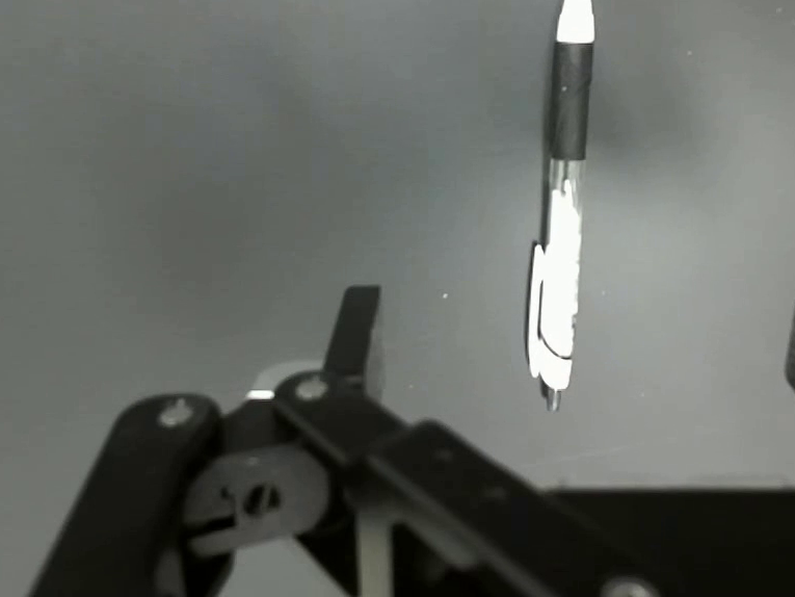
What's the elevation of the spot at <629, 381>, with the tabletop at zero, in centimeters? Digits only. 0.0
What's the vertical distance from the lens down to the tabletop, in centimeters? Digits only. 23.7
